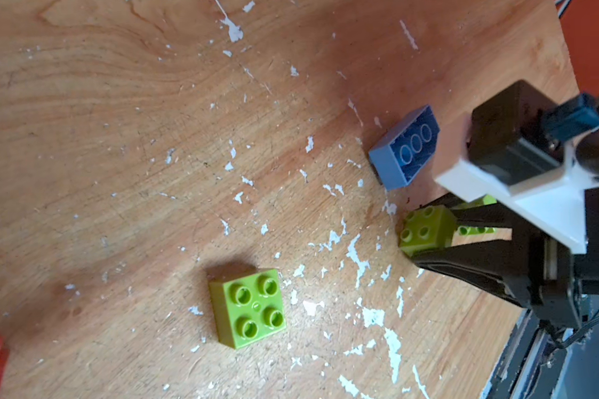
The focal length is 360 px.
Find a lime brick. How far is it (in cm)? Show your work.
Pixel: (246, 299)
Opposite edges: (215, 316), (283, 303)
Span in pixels = sqrt((283 - 215)^2 + (316 - 303)^2) = 69 px
Actual span ≈ 3.6 cm
Distance from the camera = focal length * actual span / span in pixels = 360 * 3.6 / 69 = 18.8 cm
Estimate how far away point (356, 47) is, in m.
0.265
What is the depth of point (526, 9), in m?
0.451
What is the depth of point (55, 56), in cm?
15.5
